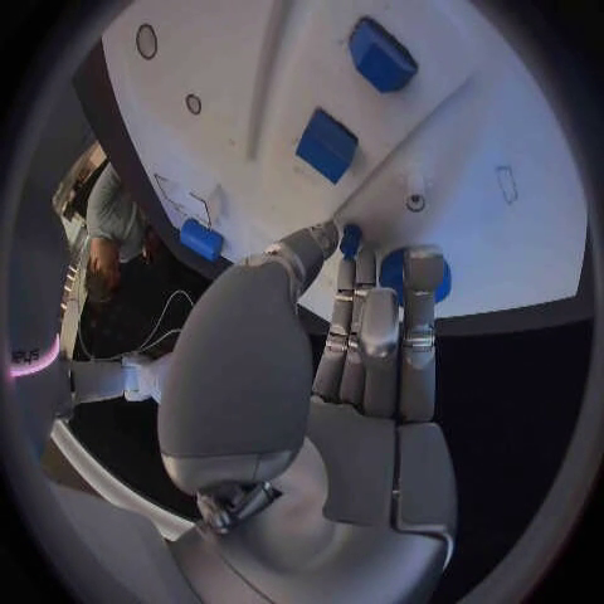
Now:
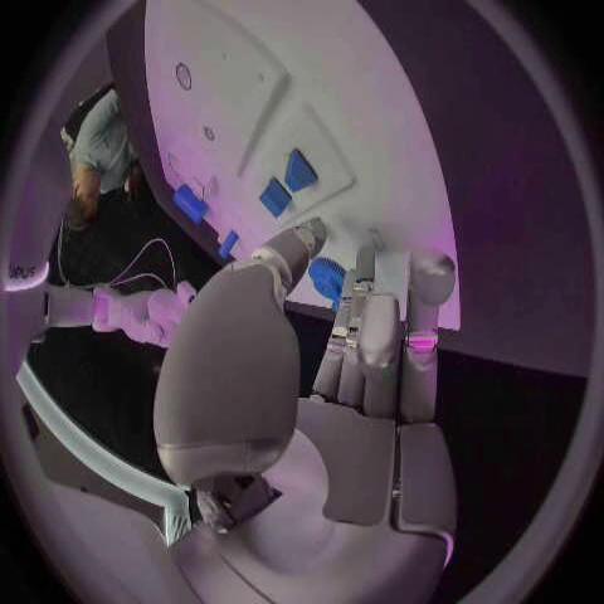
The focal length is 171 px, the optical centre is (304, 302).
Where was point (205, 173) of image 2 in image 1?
[204, 181]
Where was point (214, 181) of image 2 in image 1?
[220, 194]
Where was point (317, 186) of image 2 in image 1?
[410, 97]
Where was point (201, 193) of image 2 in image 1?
[207, 216]
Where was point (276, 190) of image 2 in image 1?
[326, 132]
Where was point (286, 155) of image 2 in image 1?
[338, 51]
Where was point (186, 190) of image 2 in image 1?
[193, 224]
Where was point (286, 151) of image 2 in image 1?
[337, 43]
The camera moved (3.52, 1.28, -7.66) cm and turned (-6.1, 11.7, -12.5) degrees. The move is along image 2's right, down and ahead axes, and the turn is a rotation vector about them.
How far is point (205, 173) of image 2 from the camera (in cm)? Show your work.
In image 1: (204, 181)
Lens distortion: too large to triangulate
Estimated depth ≈ 17.5 cm
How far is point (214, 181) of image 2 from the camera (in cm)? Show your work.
In image 1: (220, 194)
Lens distortion: too large to triangulate
Estimated depth ≈ 18.8 cm
